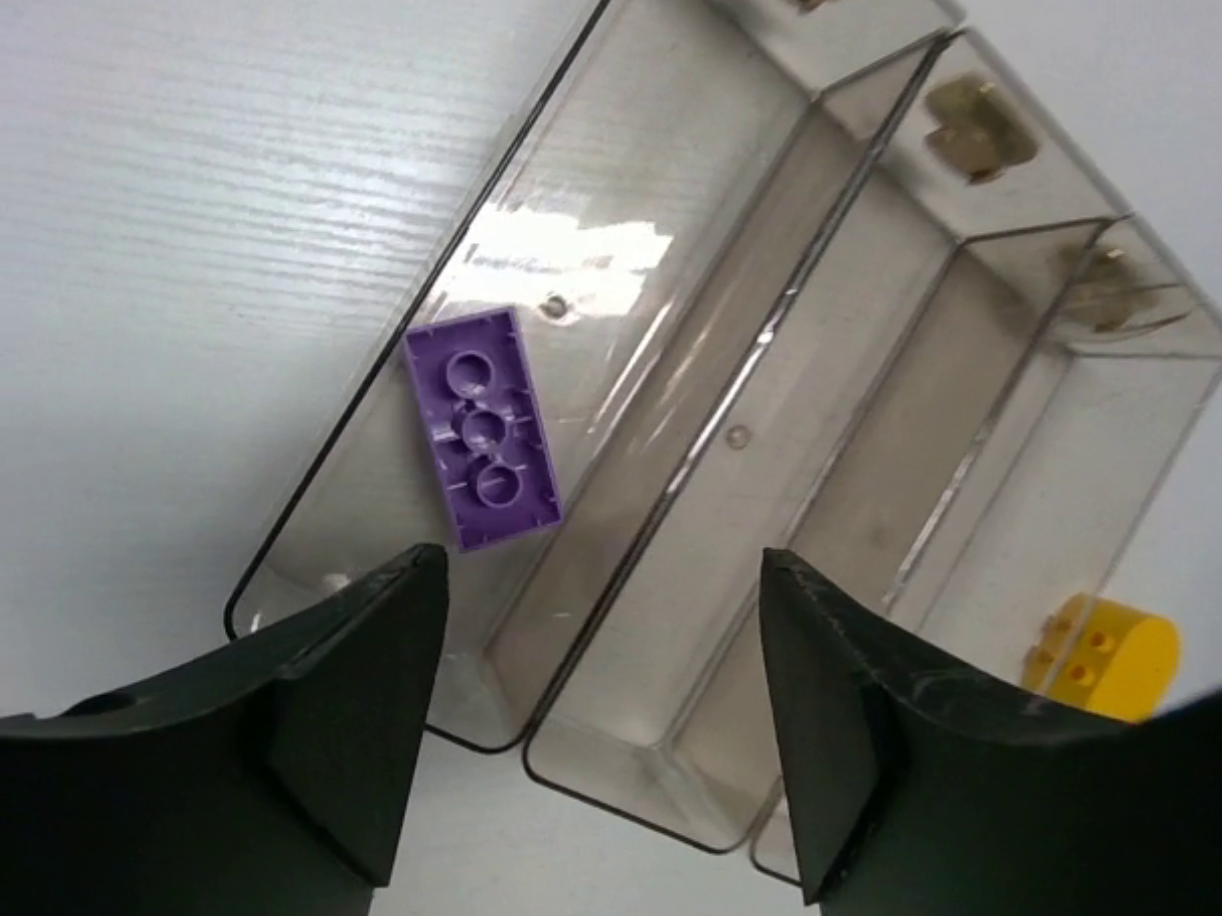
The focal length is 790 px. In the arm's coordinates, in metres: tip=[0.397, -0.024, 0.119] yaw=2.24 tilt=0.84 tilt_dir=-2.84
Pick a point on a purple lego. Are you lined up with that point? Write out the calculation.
Purple lego: at (468, 363)
Spot straight below the gripper: (502, 503)
Offset right in the picture ≈ -0.010 m
Offset up in the picture ≈ 0.039 m
Picture right, in the arm's axes = (cos(yaw), sin(yaw)) = (cos(2.24), sin(2.24)) = (-0.620, 0.784)
Picture up, in the arm's axes = (-sin(yaw), cos(yaw)) = (-0.784, -0.620)
Move = offset right × picture right + offset up × picture up = -0.010 × (-0.620, 0.784) + 0.039 × (-0.784, -0.620) = (-0.024, -0.032) m
Goal = tip + move = (0.397, -0.024) + (-0.024, -0.032) = (0.373, -0.056) m
Distance to move = √((-0.024)² + (-0.032)²) = 0.040 m
Lined up (within 0.02 m)? 0.040 ≥ 0.02, so no
